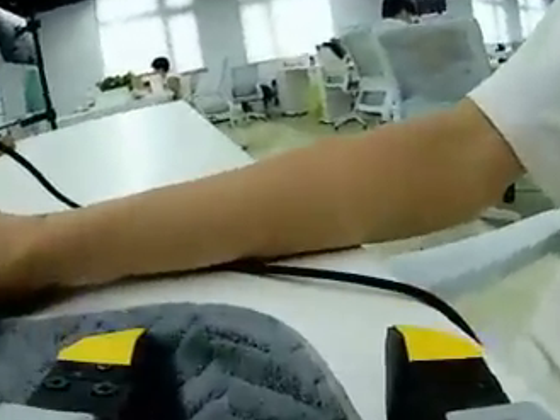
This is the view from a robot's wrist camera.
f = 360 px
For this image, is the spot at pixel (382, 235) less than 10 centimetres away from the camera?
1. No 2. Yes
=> 1
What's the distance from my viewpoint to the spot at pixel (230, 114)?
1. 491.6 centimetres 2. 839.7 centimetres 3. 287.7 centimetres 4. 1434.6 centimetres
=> 1
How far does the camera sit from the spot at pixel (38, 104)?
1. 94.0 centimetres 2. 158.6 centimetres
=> 2
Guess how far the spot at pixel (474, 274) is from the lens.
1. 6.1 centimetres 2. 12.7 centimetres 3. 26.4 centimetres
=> 3
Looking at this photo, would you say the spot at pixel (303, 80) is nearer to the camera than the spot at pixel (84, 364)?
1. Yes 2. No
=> 2
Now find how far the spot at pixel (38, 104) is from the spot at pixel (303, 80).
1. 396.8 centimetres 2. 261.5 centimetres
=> 1
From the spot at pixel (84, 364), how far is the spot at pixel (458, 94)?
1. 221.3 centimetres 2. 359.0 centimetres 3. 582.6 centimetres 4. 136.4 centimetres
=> 4
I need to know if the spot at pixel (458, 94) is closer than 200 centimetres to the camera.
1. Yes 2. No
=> 1
